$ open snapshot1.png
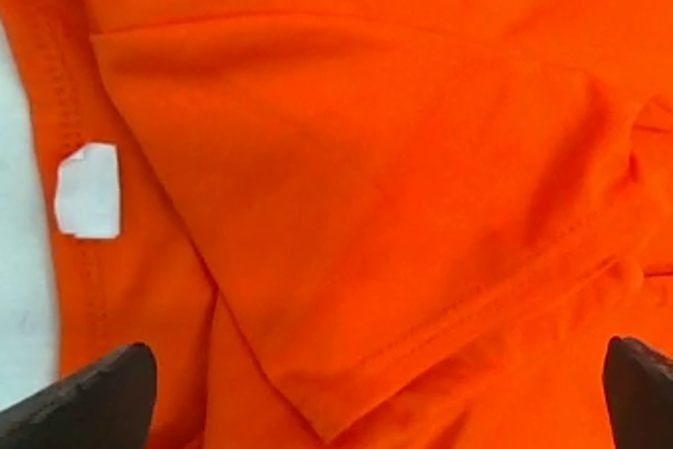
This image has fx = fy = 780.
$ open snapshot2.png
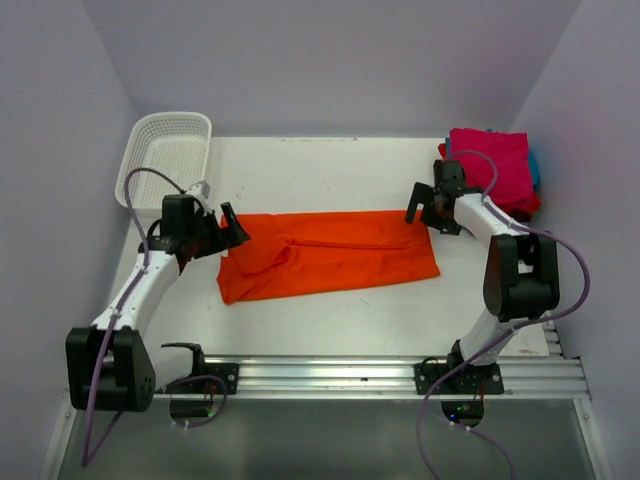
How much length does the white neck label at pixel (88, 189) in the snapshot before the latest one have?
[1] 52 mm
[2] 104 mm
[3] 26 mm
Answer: 3
